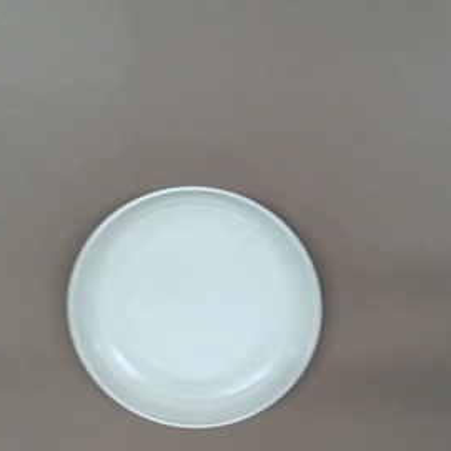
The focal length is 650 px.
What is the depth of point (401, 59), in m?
0.47
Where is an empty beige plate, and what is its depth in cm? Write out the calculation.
Location: (195, 308)
Edge pixels: (67, 307), (322, 307)
Size in the image = 322 - 67 = 255 px
True size ≈ 20.1 cm
Distance = focal length * true size / size in the image = 650 * 20.1 / 255 = 51.2 cm
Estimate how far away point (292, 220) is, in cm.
51.0
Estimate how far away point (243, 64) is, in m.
0.48
